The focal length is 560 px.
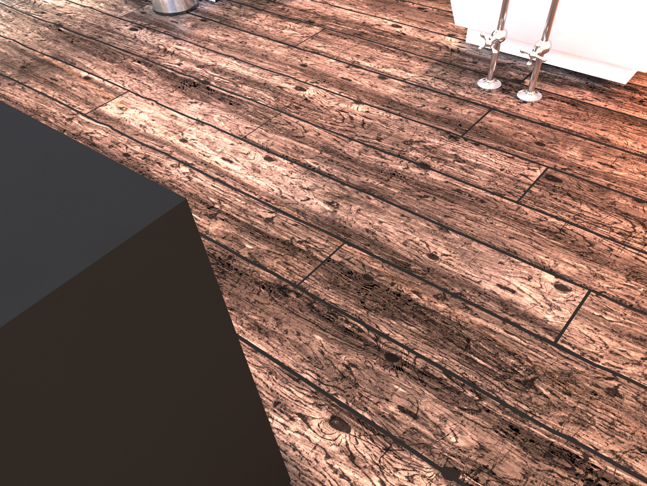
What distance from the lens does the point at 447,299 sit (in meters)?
1.40

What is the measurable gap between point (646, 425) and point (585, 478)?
0.19 m

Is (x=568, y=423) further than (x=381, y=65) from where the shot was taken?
No

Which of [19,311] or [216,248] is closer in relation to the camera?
[19,311]

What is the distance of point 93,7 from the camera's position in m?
2.78

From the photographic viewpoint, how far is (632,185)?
165 centimetres

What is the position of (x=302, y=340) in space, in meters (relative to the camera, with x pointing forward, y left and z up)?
(1.34, 0.05, -0.18)

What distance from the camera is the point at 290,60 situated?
230cm

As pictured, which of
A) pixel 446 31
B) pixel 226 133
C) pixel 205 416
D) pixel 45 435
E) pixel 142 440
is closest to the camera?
pixel 45 435

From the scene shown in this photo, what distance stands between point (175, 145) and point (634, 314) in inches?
58.2

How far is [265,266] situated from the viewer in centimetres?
151

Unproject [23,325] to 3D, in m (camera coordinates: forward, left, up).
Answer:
(0.40, 0.21, -0.04)

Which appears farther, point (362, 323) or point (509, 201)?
point (509, 201)

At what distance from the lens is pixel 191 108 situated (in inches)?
82.0

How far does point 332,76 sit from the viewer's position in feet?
7.19

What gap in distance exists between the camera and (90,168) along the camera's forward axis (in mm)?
498

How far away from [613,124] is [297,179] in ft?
3.51

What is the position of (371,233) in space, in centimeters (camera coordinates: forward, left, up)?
(157, -14, 9)

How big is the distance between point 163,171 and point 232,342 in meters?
1.31

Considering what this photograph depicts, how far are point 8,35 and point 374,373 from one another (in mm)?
2451

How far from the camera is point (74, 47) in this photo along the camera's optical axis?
2.49 metres

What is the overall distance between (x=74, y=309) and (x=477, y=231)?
1293mm

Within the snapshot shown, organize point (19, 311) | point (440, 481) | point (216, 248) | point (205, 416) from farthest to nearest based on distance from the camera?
point (216, 248) → point (440, 481) → point (205, 416) → point (19, 311)
